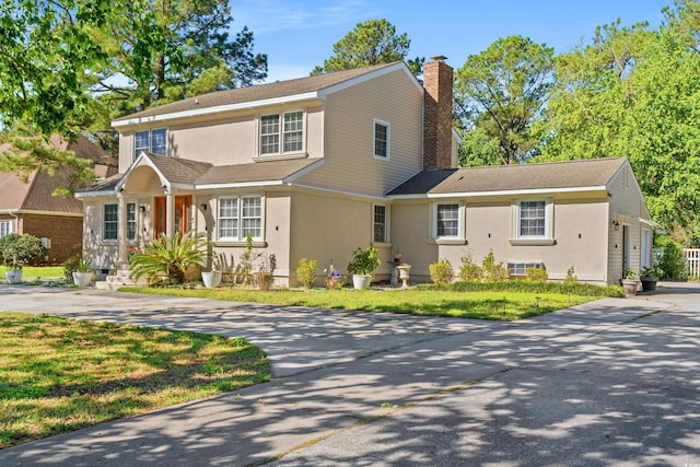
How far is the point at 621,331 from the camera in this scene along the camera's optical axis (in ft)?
35.7

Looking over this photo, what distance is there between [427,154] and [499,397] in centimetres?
1983

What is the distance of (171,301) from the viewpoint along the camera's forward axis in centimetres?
1527

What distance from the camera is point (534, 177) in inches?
814

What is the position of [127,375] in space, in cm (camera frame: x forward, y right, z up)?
(717, -254, -162)

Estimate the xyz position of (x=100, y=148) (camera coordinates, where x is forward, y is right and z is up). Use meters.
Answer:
(37.03, -14.73, 5.03)

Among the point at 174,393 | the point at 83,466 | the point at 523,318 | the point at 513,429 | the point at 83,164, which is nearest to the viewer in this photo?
the point at 83,466

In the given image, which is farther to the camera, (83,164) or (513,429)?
(83,164)

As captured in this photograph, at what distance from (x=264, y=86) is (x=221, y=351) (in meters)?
18.4

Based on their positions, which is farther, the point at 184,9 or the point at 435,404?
the point at 184,9

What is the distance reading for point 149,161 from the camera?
20.1m

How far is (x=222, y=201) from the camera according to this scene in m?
20.3

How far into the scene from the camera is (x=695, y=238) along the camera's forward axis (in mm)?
33312

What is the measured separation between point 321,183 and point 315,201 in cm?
62

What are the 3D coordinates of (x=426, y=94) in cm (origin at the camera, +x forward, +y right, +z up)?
(2536, 307, 561)

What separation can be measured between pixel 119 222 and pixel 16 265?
3625mm

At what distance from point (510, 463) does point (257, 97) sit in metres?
18.5

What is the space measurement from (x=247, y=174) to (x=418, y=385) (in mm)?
14230

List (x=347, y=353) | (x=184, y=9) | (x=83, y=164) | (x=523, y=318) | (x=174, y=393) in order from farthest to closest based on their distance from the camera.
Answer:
(x=184, y=9)
(x=83, y=164)
(x=523, y=318)
(x=347, y=353)
(x=174, y=393)

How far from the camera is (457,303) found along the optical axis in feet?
48.2

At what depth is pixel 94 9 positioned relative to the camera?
1048 centimetres

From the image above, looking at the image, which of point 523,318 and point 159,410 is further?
point 523,318

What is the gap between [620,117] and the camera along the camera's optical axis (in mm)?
32781
